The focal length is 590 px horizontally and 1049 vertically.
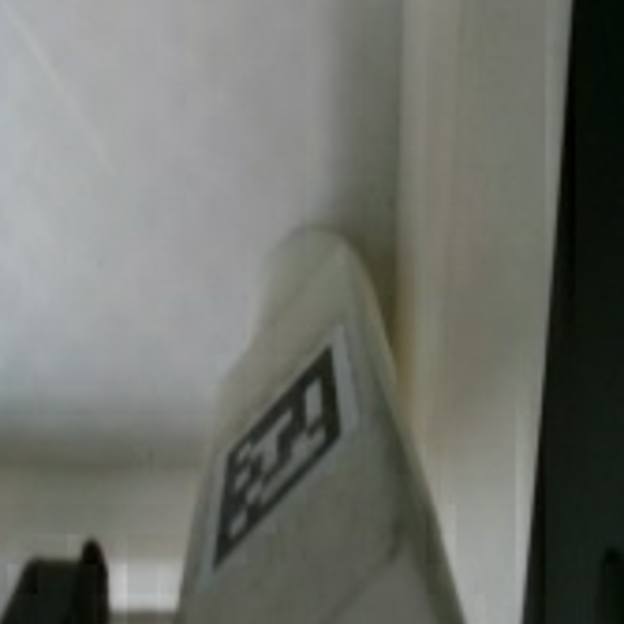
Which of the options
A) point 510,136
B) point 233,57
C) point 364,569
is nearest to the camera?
point 364,569

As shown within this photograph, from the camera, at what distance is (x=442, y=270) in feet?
0.386

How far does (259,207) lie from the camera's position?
0.140 metres

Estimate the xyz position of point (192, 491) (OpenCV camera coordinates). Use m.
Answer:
(-0.030, 0.025, 0.149)

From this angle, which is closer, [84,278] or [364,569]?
[364,569]

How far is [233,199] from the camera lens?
0.458ft

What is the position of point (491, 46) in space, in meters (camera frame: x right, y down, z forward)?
(0.034, -0.028, 0.110)

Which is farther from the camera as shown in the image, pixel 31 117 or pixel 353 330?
pixel 31 117

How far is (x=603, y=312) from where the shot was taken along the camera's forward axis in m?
0.150

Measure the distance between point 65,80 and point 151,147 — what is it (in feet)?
0.067

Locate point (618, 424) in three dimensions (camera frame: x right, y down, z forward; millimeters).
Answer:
(80, 16, 155)

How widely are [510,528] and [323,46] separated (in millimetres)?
73

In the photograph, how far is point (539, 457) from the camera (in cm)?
15.6

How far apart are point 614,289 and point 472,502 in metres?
0.054

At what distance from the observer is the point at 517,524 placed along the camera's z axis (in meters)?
0.127

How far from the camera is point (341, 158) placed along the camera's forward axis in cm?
13.9

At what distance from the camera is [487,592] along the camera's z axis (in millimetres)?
130

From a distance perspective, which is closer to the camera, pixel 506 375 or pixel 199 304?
pixel 506 375

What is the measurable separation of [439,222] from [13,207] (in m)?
0.097

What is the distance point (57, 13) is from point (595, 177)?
128mm

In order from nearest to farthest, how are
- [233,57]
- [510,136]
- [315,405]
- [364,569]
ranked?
[364,569] < [315,405] < [510,136] < [233,57]

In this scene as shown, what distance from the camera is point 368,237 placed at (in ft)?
0.467
